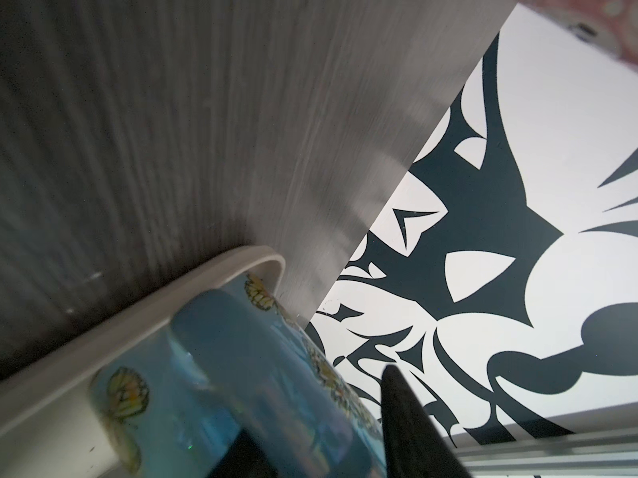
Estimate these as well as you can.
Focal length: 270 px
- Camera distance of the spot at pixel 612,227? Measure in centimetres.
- I'd say 24.5 cm.
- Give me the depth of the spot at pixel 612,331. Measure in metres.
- Roughly 0.287 m.
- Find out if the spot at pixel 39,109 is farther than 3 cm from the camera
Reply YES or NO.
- YES
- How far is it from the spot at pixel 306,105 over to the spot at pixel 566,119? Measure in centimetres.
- Best guess: 27.9 cm.
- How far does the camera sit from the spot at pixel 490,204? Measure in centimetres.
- Looks like 30.9 cm.
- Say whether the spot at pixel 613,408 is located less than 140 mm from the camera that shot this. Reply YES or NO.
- NO
